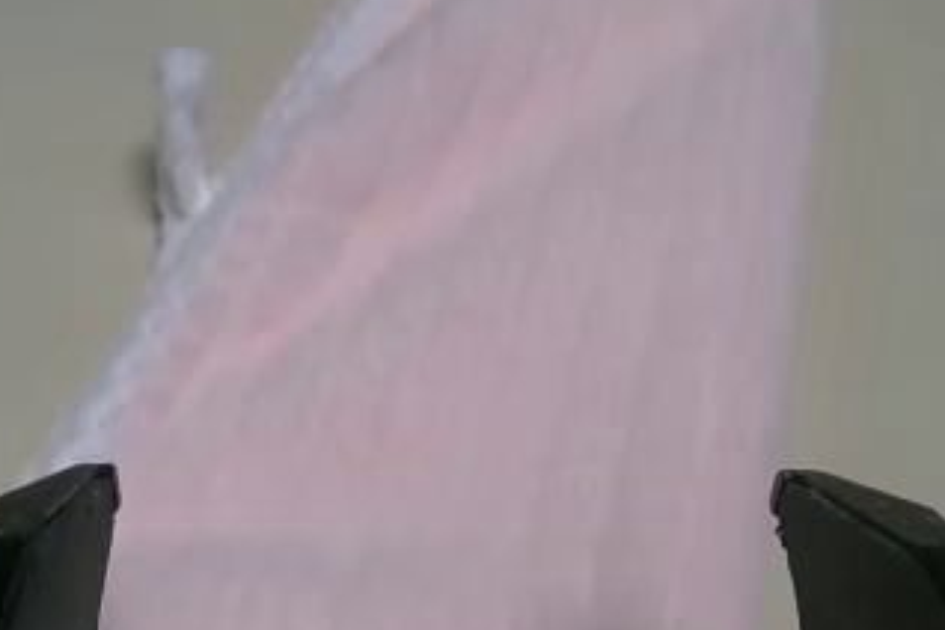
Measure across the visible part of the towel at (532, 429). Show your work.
Real size ≈ 11.6 cm
Endpoints: (109, 368), (774, 464)
Size in the image = √((774 - 109)² + (464 - 368)²) = 672 px
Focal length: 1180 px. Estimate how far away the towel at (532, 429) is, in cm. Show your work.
Depth = focal length · real size / size in the image = 1180 · 11.6 / 672 = 20.4 cm
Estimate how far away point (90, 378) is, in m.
0.206
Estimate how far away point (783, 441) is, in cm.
20.7
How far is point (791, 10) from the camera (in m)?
0.282
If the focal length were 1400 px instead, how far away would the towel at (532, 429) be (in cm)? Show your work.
Depth = focal length · real size / size in the image = 1400 · 11.6 / 672 = 24.2 cm
